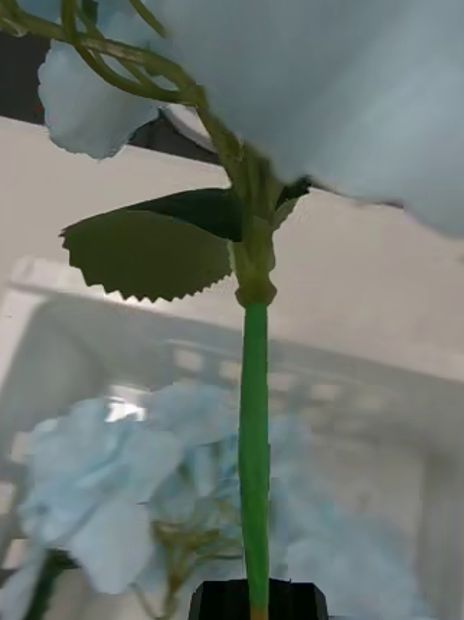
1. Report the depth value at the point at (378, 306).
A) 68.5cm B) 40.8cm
B) 40.8cm
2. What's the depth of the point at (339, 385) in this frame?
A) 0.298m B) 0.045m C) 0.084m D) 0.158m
A) 0.298m
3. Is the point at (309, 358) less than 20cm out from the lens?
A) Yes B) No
B) No
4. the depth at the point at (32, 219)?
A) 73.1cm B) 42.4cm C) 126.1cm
B) 42.4cm
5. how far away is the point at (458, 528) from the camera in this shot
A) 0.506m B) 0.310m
B) 0.310m
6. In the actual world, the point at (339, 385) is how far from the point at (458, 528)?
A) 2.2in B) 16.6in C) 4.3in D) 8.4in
C) 4.3in
